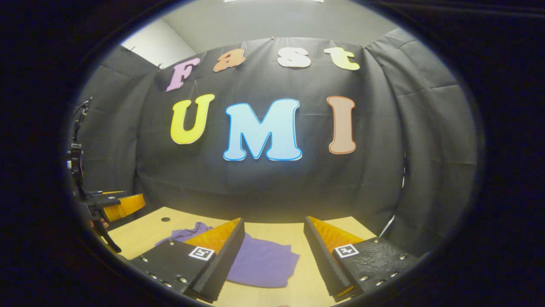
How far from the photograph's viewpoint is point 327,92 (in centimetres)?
58.4

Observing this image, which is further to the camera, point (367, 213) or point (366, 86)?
point (366, 86)

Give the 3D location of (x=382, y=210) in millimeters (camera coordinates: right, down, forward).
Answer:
(587, 341, 494)

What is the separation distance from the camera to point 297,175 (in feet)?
1.852

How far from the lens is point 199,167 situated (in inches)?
23.10

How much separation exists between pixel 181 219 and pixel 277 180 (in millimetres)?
527

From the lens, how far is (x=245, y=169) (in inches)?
22.47

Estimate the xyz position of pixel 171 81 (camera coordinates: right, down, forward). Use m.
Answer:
(-0.727, -0.590, 0.651)

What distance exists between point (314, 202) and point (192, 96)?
901 millimetres

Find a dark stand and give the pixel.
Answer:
(77,161)

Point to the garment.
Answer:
[263, 262]

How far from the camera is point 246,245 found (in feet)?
1.226

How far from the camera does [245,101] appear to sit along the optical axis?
60.4 centimetres

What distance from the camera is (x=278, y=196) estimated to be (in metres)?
0.564

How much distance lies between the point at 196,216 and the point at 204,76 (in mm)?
901

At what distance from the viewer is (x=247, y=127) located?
581 millimetres

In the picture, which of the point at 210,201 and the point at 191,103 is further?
the point at 191,103

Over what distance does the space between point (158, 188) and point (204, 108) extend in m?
0.603

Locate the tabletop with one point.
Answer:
[298, 282]

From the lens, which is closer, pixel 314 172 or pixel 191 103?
pixel 314 172
